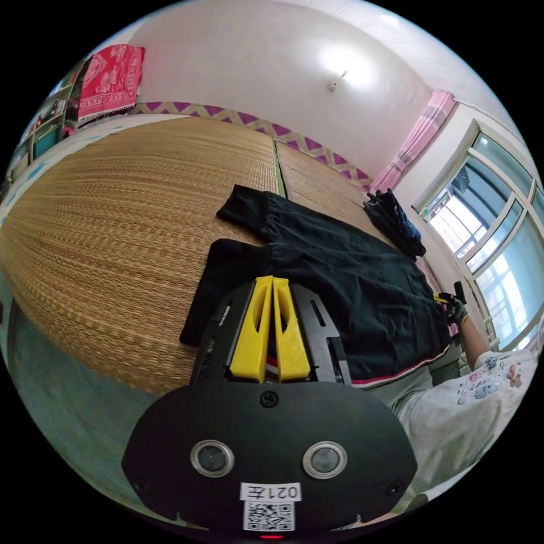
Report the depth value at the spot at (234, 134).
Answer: 86 centimetres.
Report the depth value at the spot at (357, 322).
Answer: 25 centimetres.
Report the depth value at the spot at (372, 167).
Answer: 177 centimetres.
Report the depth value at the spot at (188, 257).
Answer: 20 centimetres.
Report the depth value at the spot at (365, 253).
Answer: 43 centimetres.
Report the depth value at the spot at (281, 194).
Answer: 44 centimetres.
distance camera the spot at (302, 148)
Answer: 166 centimetres.
